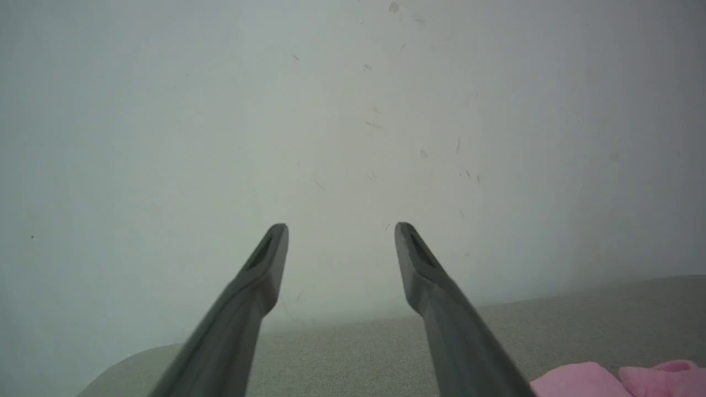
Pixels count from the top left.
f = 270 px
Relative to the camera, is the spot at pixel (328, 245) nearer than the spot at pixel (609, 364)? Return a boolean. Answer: false
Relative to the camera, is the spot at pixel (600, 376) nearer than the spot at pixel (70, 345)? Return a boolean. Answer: true
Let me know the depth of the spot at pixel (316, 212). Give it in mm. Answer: roughly 497 mm
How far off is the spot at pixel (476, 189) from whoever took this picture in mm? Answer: roughly 494 mm
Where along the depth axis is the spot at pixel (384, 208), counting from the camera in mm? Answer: roughly 498 mm
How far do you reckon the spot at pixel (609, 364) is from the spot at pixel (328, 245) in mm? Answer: roughly 411 mm
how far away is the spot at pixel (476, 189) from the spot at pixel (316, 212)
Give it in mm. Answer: roughly 296 mm
